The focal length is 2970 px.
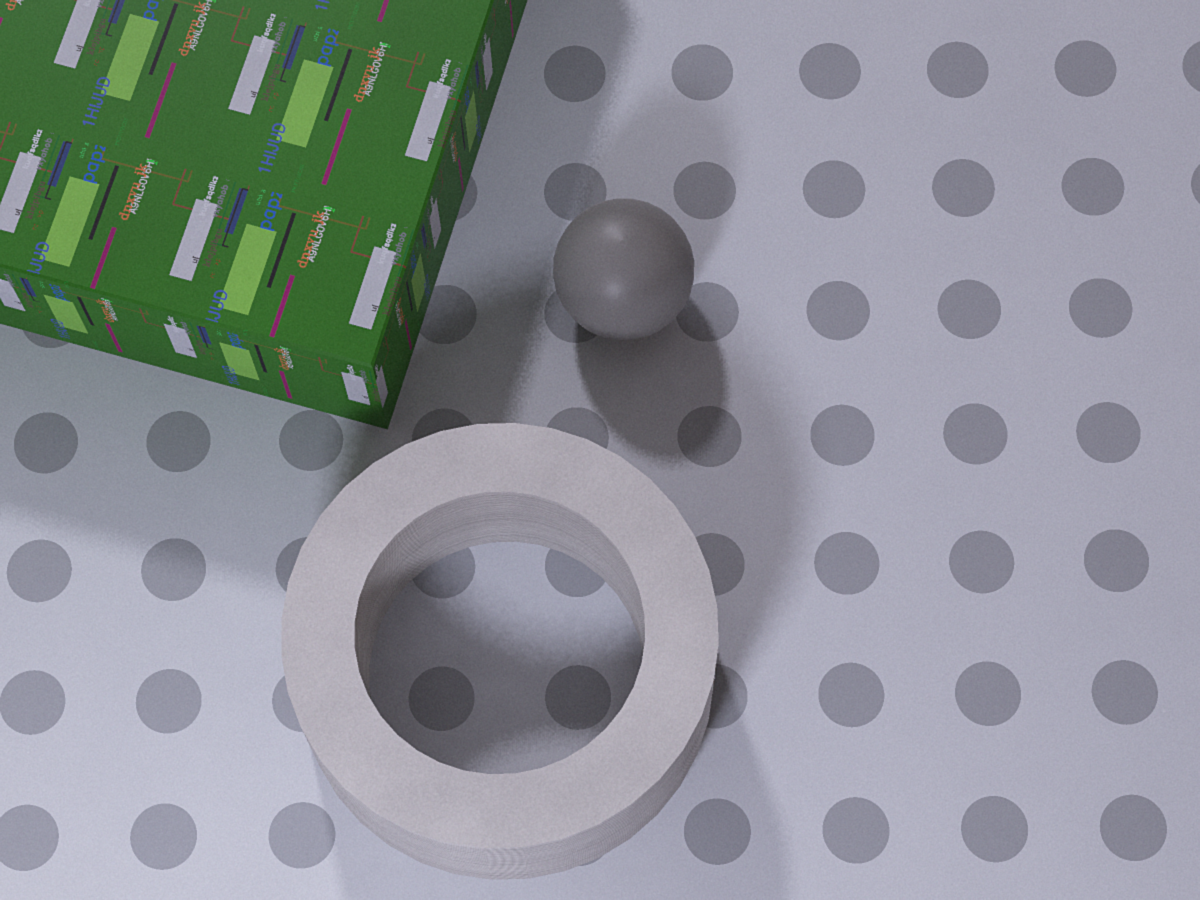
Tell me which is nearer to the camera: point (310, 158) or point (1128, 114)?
point (310, 158)

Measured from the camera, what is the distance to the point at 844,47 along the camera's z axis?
0.88m

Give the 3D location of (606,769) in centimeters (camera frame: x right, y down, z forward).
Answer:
(0.2, 8.2, 76.3)

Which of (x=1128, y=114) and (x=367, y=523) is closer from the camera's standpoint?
(x=367, y=523)

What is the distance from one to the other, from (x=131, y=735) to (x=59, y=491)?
74mm

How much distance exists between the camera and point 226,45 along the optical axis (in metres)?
0.82

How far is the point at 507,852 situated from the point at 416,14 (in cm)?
23.3

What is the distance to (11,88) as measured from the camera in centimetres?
81.6

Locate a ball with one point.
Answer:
[623, 269]

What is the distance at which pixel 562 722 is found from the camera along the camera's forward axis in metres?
0.82

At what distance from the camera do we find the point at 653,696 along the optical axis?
0.77m

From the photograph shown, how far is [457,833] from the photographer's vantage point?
29.85 inches

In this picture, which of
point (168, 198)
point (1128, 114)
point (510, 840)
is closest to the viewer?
point (510, 840)

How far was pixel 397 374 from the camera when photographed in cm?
83.3

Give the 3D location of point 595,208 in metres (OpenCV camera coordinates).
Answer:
(-0.001, -0.067, 0.827)

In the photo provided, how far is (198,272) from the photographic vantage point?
799mm

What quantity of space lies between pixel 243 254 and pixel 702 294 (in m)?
0.14

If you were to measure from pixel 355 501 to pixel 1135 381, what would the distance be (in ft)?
0.75
